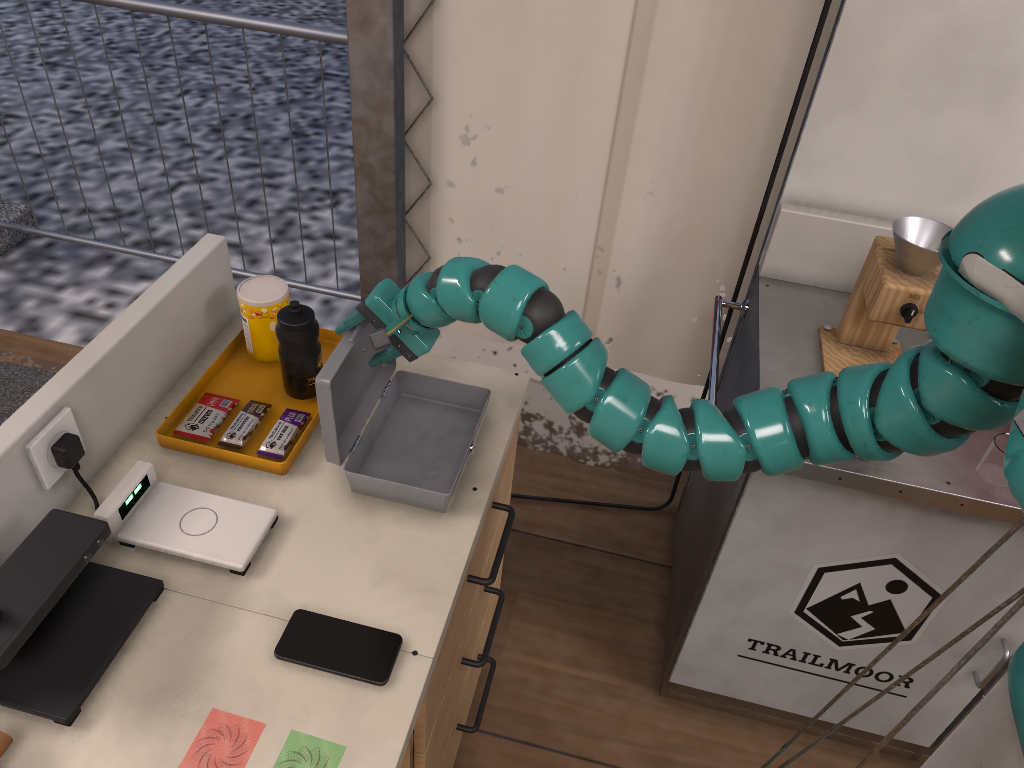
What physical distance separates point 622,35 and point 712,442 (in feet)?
3.739

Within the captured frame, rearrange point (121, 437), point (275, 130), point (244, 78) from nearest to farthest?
point (121, 437) → point (275, 130) → point (244, 78)

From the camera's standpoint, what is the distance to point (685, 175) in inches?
74.45

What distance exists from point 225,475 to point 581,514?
4.405ft

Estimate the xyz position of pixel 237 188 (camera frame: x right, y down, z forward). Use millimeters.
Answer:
(-1319, -940, 3844)

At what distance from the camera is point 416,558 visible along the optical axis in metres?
1.146

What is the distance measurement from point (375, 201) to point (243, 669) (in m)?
1.317

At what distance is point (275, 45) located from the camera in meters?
5.372

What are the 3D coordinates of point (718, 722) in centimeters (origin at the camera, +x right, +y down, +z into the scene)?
(49.6, 81.4, 192.2)

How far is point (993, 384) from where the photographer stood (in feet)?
2.458

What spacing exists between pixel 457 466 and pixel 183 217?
2.845 m

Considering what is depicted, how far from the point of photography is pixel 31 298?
3.064 meters

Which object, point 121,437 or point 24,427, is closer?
point 24,427

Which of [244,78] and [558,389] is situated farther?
[244,78]

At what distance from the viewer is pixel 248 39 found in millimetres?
5418

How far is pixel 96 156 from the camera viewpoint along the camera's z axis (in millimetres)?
3977

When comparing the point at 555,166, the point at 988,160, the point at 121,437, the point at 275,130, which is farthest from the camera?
the point at 275,130

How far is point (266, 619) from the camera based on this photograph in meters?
1.053

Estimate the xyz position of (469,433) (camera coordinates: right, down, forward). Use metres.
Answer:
(-0.071, 0.083, 1.343)

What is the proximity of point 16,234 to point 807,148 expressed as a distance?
3136 mm

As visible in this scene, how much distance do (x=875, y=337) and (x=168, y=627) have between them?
52.85 inches

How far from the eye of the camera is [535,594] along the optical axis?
84.93 inches

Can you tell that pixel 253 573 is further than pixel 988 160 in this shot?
No
